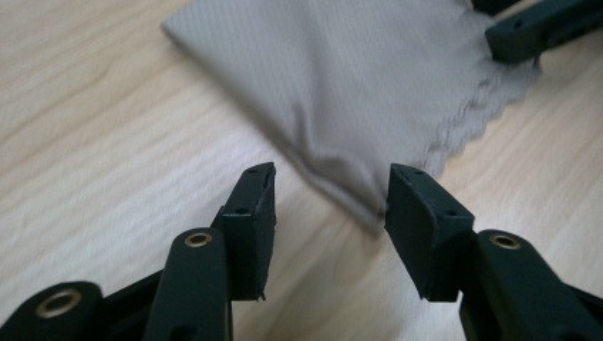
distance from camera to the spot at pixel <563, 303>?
5.0 cm
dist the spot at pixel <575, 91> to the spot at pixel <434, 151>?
7.9 cm
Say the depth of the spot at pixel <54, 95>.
12.9 cm
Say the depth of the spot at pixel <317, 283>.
10.7 cm
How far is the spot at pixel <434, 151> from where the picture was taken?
12.7 cm
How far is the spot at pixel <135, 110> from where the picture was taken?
12.8 cm
